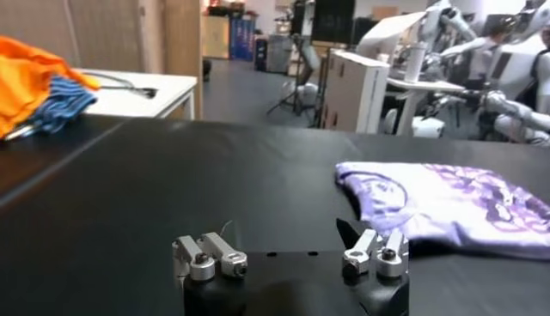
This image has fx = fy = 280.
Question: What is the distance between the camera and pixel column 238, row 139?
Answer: Roughly 601 mm.

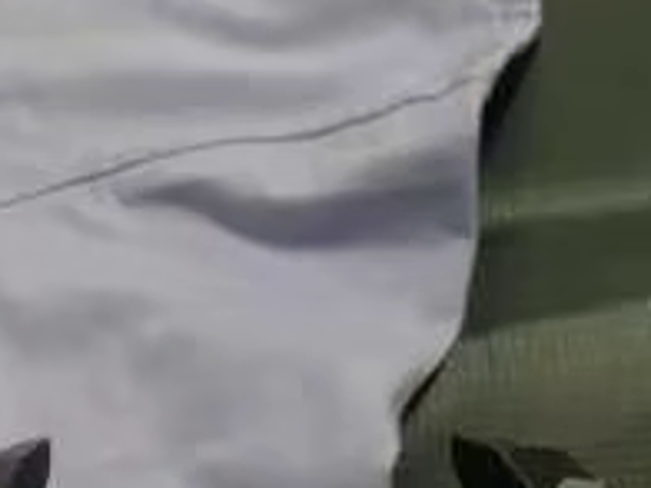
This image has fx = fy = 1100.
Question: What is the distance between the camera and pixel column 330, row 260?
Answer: Roughly 286 mm.

